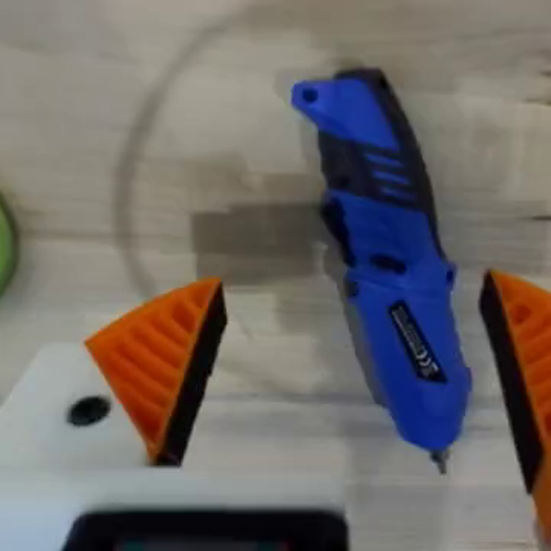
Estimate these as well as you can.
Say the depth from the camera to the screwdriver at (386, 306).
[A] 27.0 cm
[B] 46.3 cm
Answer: [A]
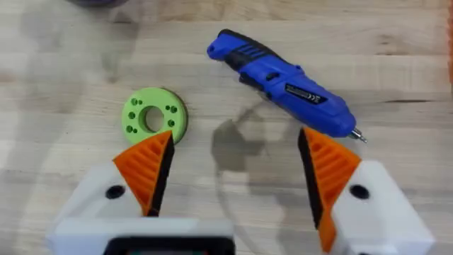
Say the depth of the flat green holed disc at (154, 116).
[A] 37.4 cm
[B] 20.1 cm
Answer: [A]
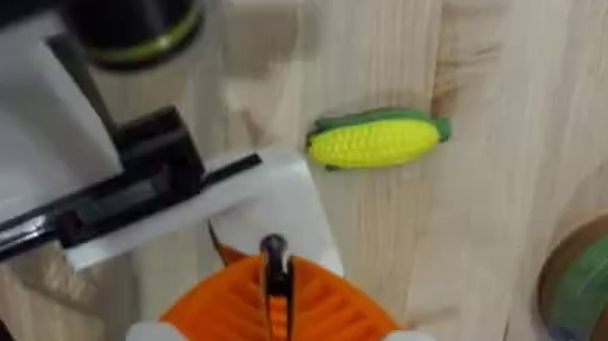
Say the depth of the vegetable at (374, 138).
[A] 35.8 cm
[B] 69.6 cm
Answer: [A]
